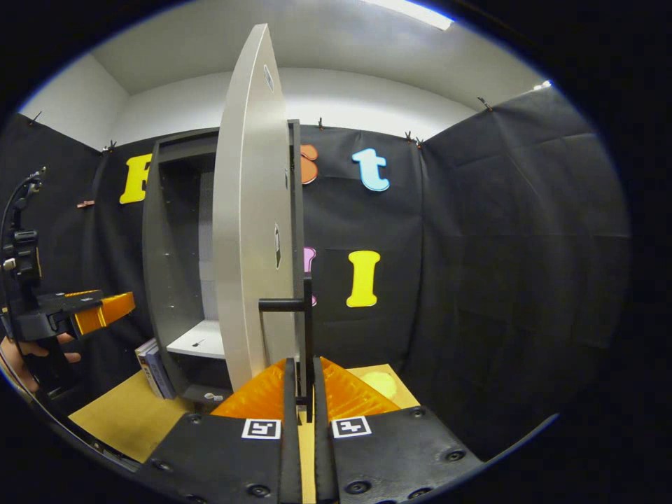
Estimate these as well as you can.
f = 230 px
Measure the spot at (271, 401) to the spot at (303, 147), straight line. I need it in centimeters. Looks like 99.8cm.
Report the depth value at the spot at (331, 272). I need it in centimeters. Looks like 93.6cm.
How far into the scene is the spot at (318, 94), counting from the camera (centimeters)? Roughly 95.4cm.
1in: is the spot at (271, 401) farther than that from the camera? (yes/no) Yes.
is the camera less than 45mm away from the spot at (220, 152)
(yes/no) No.
